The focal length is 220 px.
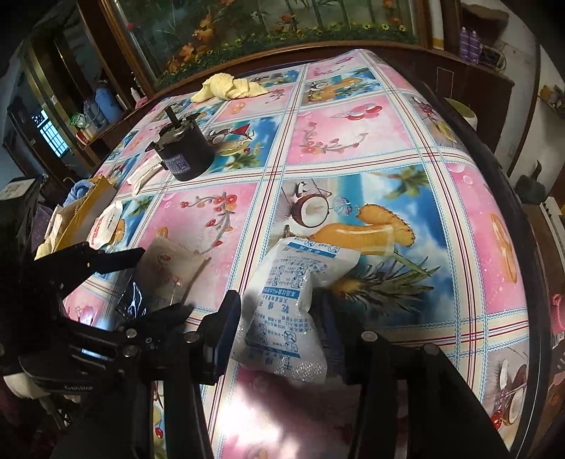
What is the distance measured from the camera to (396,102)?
0.200m

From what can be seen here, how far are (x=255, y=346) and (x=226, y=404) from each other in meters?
0.048

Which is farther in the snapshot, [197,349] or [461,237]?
[461,237]

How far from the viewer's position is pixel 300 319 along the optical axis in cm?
9.6

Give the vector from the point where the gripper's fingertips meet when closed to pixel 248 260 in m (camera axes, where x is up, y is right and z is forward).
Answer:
(0.021, -0.024, 0.029)

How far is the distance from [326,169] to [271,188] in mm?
54

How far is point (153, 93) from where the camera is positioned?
3.641 ft

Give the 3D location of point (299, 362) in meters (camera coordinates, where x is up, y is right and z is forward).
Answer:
(-0.062, 0.010, 0.097)

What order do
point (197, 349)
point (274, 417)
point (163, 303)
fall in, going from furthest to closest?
point (163, 303) > point (274, 417) > point (197, 349)

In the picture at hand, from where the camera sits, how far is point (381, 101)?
0.214 meters

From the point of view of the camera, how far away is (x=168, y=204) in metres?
0.227

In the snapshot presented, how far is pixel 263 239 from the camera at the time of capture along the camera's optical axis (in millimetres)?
165

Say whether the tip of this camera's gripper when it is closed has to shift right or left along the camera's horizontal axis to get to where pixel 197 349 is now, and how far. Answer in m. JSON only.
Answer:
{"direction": "left", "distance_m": 0.032}

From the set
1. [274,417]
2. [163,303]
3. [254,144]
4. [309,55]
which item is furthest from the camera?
[309,55]

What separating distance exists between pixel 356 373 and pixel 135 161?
48.3cm

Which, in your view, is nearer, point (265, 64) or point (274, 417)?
point (274, 417)

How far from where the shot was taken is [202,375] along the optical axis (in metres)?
0.061

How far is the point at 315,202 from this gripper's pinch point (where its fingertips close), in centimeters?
8.3

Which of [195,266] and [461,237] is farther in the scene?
[195,266]

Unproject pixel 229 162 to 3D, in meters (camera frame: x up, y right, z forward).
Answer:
(0.089, -0.059, 0.237)

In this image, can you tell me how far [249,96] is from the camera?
14.18 inches

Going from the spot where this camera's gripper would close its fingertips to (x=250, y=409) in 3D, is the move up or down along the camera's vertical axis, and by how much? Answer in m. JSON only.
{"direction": "down", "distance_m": 0.064}

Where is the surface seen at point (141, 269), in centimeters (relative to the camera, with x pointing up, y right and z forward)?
(-2.6, -12.0, 16.1)

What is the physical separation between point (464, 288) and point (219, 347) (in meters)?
0.136

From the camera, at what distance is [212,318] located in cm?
9.1

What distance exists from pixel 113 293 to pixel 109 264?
50 millimetres

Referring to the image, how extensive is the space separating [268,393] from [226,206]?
15.7cm
